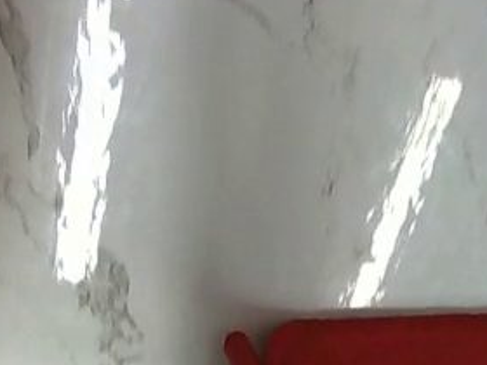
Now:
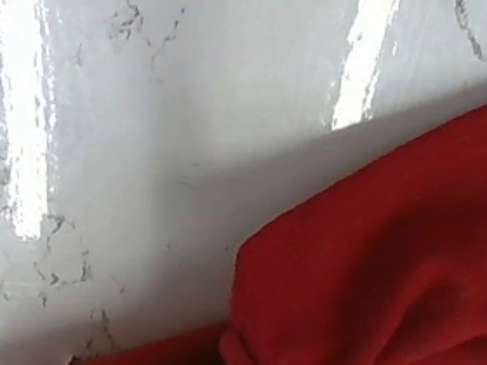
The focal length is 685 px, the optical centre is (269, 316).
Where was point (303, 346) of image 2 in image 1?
out of view
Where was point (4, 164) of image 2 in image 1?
out of view
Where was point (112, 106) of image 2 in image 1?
out of view
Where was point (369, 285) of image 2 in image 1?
out of view
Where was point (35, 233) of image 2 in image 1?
out of view
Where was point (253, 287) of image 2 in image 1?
out of view
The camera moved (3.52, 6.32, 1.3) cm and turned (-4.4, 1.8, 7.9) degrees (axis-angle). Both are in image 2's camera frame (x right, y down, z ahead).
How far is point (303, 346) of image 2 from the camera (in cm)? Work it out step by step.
Match in image 1: out of view, so can't triangulate
Estimated depth ≈ 18.0 cm
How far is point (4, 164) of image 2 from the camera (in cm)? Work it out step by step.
Match in image 1: out of view, so can't triangulate
Estimated depth ≈ 15.6 cm
